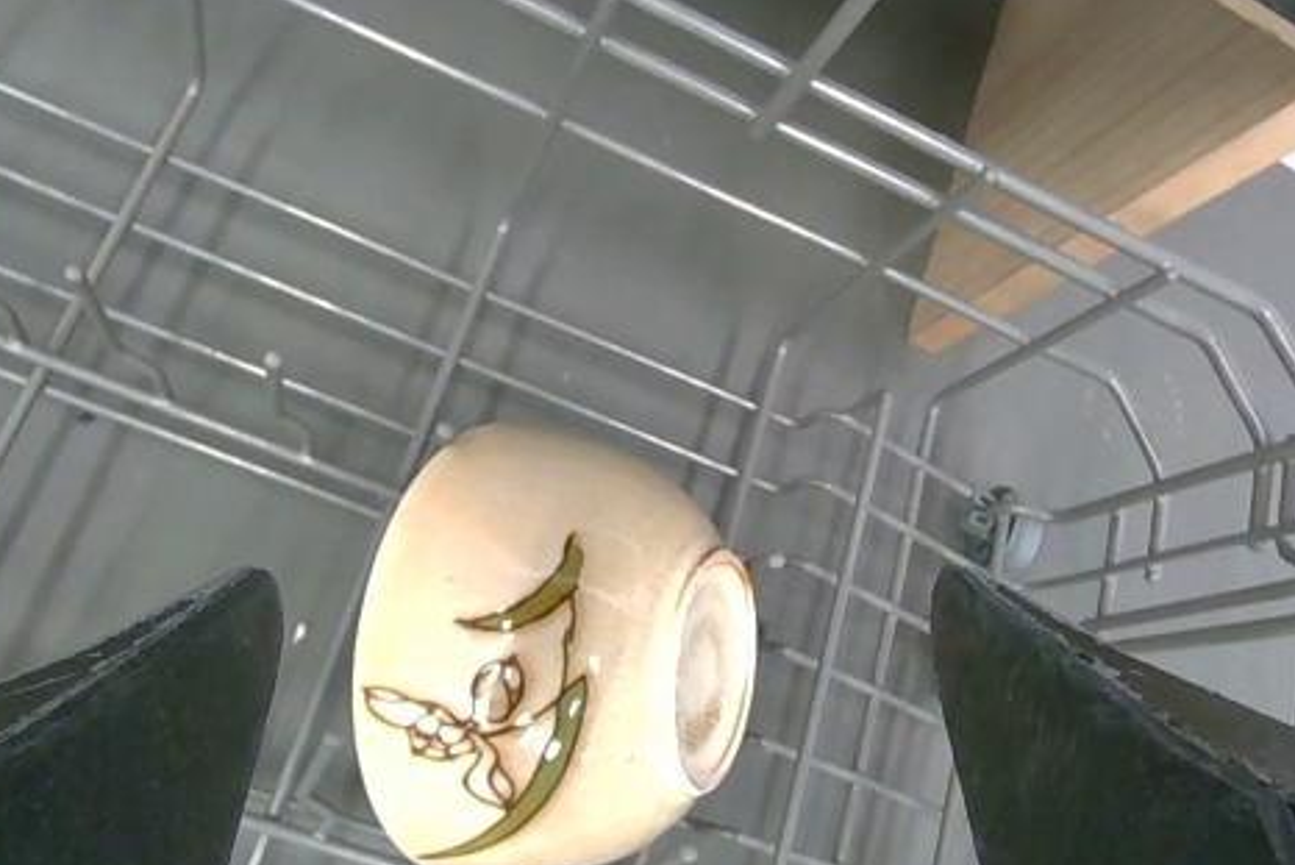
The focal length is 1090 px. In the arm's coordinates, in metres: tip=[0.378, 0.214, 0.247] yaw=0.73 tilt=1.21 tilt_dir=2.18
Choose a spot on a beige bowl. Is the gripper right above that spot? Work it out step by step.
Beige bowl: at (548, 685)
Going straight down, the gripper lands at: (478, 667)
Gap right in the picture ≈ 0.015 m
Gap up in the picture ≈ -0.003 m
Picture right, in the arm's axes = (cos(yaw), sin(yaw)) = (cos(0.73), sin(0.73)) = (0.745, 0.667)
Picture up, in the arm's axes = (-sin(yaw), cos(yaw)) = (-0.667, 0.745)
Move = gap right * picture right + gap up * picture up = 0.015 * (0.745, 0.667) + (-0.003) * (-0.667, 0.745) = (0.013, 0.008) m
New position = tip + move = (0.378, 0.214) + (0.013, 0.008) = (0.391, 0.222) m
Length of the move = sqrt(0.013^2 + 0.008^2) = 0.015 m
Lined up (within 0.02 m)? 0.015 < 0.02, so yes
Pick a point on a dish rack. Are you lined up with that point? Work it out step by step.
Dish rack: at (576, 268)
Going straight down, the gripper lands at: (478, 667)
Gap right in the picture ≈ 0.055 m
Gap up in the picture ≈ 0.167 m
Picture right, in the arm's axes = (cos(yaw), sin(yaw)) = (cos(0.73), sin(0.73)) = (0.745, 0.667)
Picture up, in the arm's axes = (-sin(yaw), cos(yaw)) = (-0.667, 0.745)
Move = gap right * picture right + gap up * picture up = 0.055 * (0.745, 0.667) + 0.167 * (-0.667, 0.745) = (-0.070, 0.161) m
New position = tip + move = (0.378, 0.214) + (-0.070, 0.161) = (0.308, 0.375) m
Length of the move = sqrt((-0.070)^2 + 0.161^2) = 0.176 m
Lined up (within 0.02 m)? 0.176 >= 0.02, so no
